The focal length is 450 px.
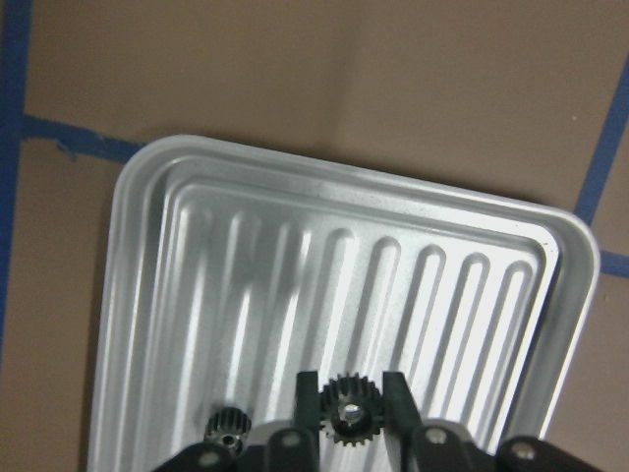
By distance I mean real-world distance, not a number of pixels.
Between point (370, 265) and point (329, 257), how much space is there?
0.057 ft

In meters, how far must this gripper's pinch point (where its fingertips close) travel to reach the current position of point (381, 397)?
0.01

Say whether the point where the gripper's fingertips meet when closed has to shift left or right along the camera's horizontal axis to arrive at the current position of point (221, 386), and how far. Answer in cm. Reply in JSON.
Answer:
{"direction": "left", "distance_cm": 5.4}

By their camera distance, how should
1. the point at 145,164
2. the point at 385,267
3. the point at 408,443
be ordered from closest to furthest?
the point at 408,443, the point at 145,164, the point at 385,267

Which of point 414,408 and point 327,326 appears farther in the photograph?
point 327,326

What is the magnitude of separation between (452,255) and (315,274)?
58mm

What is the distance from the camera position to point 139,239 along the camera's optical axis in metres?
0.18

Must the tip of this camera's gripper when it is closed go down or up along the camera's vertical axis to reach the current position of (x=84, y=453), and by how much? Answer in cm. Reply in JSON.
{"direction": "down", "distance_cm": 3.9}

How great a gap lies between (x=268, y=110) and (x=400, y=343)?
0.11m

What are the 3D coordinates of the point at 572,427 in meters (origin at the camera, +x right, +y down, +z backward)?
(0.123, 0.095, -0.220)

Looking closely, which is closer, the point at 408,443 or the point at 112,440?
the point at 408,443

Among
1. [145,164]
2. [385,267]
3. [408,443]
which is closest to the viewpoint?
[408,443]

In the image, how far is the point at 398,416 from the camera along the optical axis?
0.420ft

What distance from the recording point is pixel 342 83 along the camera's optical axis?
6.89 inches

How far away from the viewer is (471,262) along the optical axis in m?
0.19

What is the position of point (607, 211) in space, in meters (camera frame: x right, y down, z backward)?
(0.124, -0.009, -0.195)

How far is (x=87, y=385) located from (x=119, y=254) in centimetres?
6.4

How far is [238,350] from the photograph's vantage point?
195 millimetres

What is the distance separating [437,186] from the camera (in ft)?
0.59

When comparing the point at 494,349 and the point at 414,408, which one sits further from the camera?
the point at 494,349

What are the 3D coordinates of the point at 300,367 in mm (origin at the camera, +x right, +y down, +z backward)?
(-9, 59, -199)

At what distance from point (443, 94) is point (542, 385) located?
5.42 inches

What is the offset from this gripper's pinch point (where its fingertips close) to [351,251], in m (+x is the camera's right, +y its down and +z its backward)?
(0.002, -0.052, -0.029)

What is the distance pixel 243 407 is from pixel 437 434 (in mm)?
112

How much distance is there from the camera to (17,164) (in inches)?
6.76

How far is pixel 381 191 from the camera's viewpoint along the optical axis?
183mm

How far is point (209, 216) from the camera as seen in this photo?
0.18 metres
